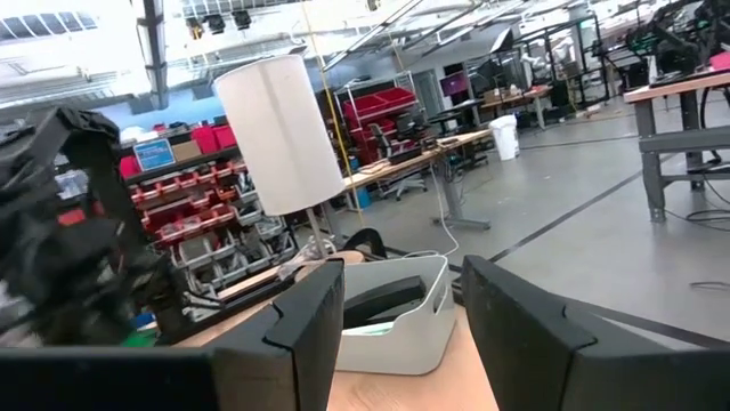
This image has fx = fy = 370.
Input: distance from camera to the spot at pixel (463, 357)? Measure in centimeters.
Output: 40.4 centimeters
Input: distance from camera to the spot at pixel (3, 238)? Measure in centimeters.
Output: 34.7 centimeters
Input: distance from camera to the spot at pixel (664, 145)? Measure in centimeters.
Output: 211.6 centimeters
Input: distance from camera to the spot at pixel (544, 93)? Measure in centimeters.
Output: 561.0 centimeters
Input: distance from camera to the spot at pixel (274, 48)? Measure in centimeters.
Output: 478.1 centimeters
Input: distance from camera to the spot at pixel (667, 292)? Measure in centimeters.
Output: 168.1 centimeters
